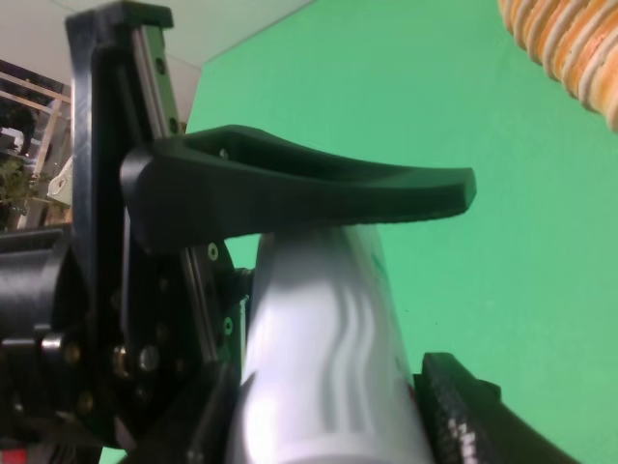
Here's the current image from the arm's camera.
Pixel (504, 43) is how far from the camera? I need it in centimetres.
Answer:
39.7
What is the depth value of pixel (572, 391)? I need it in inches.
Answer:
11.4
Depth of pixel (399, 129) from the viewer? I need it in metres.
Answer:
0.458
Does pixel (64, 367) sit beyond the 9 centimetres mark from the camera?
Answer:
Yes
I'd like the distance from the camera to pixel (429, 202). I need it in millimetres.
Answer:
137
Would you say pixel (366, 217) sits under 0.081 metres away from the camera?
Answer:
No
